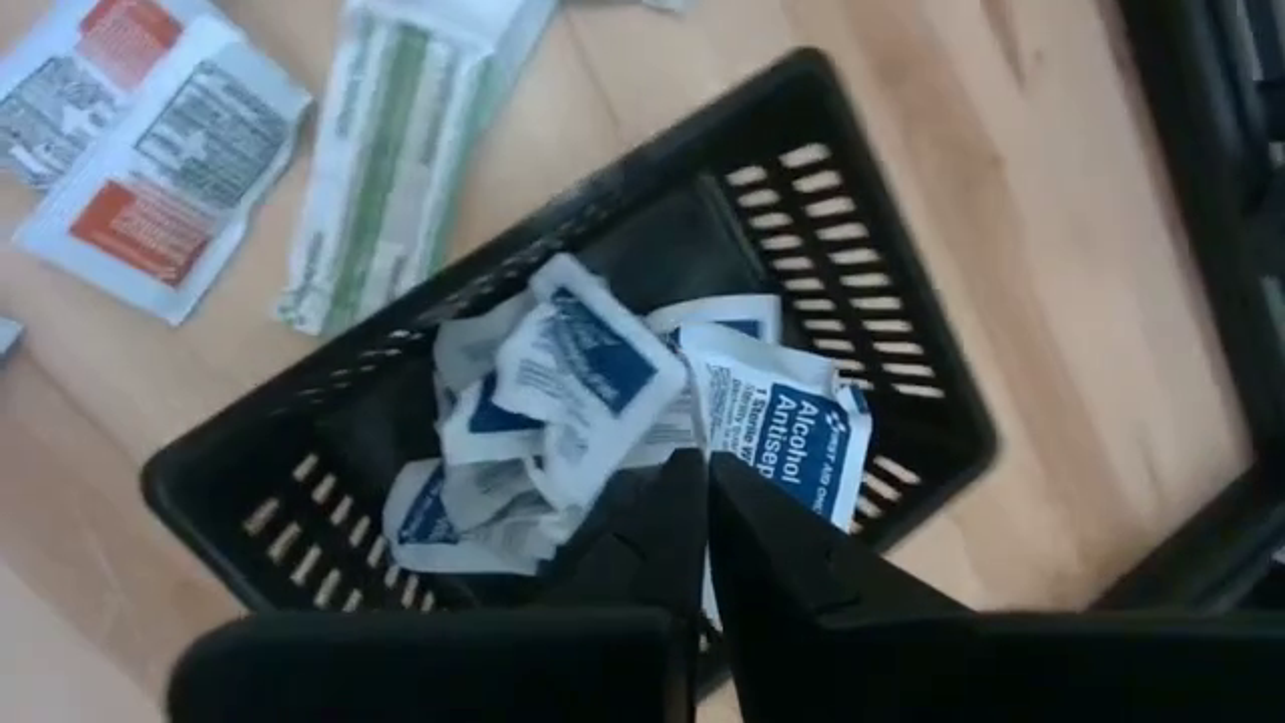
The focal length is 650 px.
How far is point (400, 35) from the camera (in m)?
0.155
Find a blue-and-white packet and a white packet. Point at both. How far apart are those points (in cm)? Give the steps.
Blue-and-white packet: pixel (591, 372), depth ≈ 15.2 cm
White packet: pixel (141, 221), depth ≈ 14.7 cm
Offset across the image ≈ 10.8 cm
Depth offset = 15.2 - 14.7 = 0.5 cm
Straight-line distance = √(offset across the image² + depth offset²) = √(10.8² + 0.5²) = 10.8 cm
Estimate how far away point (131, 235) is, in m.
0.147
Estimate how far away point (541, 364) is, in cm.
14.9
